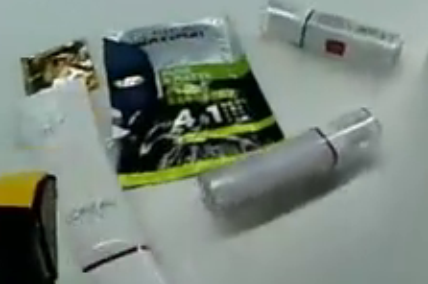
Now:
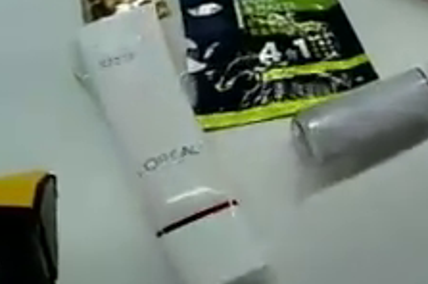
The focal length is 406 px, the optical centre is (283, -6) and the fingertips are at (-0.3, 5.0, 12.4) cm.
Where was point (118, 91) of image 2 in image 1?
[51, 154]
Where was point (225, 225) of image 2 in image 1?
[137, 265]
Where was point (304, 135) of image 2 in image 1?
[209, 192]
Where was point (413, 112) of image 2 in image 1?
[311, 169]
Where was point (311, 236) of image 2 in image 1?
[219, 278]
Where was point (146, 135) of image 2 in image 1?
[74, 191]
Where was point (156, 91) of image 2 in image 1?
[83, 155]
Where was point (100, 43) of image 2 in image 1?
[38, 113]
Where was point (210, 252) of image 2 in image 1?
out of view
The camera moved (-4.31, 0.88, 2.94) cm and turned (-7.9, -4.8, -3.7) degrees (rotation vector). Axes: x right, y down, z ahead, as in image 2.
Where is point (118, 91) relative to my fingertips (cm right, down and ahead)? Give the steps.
Same point in image 1: (51, 154)
Lens distortion: too large to triangulate
Estimated depth ≈ 21.2 cm
Right of the camera ≈ -9.4 cm
Down from the camera ≈ 5.5 cm
From the fingertips = (right, down, depth) - fingertips = (-9.4, 5.5, 21.2) - (-0.3, 5.0, 12.4) = (-9.1, 0.5, 8.8) cm
Is that point where the fingertips would close? no
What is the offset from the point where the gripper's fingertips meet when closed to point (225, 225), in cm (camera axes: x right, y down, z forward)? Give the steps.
Same point in image 1: (137, 265)
Lens distortion: too large to triangulate
Estimated depth ≈ 15.8 cm
Right of the camera ≈ -2.6 cm
Down from the camera ≈ 10.2 cm
From the fingertips = (right, down, depth) - fingertips = (-2.6, 10.2, 15.8) - (-0.3, 5.0, 12.4) = (-2.3, 5.2, 3.4) cm
Is that point where the fingertips would close? no
